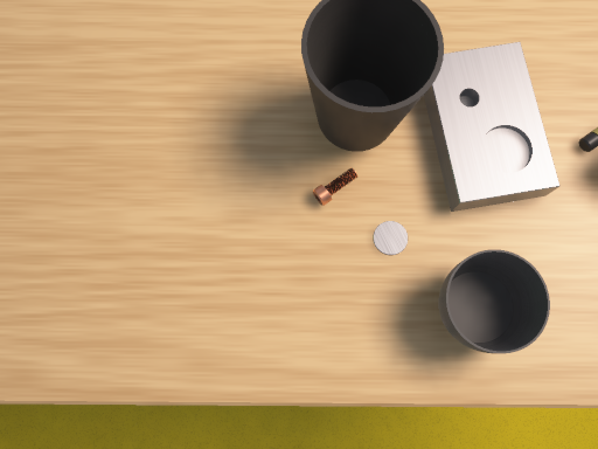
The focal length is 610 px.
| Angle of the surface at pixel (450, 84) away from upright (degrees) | 90 |
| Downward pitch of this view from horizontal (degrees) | 77 |
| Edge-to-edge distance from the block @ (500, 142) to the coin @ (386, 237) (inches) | 1.3 |
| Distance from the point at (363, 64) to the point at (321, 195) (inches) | 3.6 |
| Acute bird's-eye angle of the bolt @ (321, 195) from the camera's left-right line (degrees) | 36 |
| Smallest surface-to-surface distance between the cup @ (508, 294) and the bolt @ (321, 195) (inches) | 3.3 |
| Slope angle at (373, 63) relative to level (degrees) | 83 |
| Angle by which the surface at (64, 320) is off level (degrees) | 0 |
